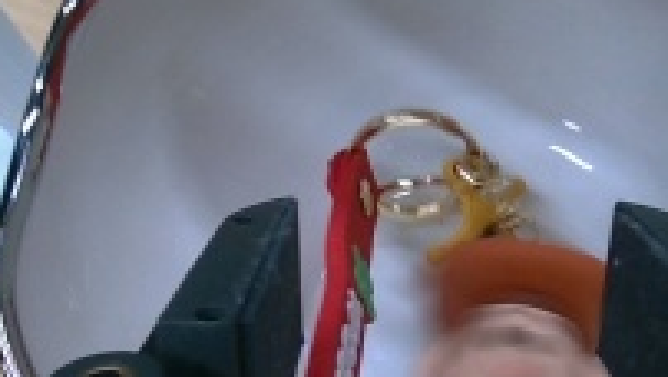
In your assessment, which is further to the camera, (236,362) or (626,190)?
(626,190)

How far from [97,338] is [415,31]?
3.46 inches

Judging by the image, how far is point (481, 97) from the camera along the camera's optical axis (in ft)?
0.527

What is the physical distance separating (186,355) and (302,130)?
0.308ft

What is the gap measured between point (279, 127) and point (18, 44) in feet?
0.257

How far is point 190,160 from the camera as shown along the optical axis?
0.495ft

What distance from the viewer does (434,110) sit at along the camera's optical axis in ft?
0.536

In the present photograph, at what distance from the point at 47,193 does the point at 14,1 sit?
0.191 metres

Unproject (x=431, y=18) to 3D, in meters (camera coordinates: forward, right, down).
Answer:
(0.152, 0.021, -0.036)

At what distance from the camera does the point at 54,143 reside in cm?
12.1

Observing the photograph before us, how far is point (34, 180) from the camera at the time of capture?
0.386 feet

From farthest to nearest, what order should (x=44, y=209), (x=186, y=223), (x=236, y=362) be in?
(x=186, y=223), (x=44, y=209), (x=236, y=362)

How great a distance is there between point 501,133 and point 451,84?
16mm

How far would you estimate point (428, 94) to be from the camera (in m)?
0.163

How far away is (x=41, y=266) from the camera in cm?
11.4

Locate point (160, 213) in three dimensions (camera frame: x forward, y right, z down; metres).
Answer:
(0.144, -0.034, 0.005)

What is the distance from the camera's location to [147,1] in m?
0.123

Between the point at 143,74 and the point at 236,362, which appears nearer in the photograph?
the point at 236,362

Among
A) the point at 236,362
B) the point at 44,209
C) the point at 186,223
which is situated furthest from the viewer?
the point at 186,223

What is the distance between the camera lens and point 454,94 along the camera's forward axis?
0.530 ft

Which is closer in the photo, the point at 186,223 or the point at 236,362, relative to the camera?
the point at 236,362

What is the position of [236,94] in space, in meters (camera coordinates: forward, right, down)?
(0.153, -0.020, -0.019)
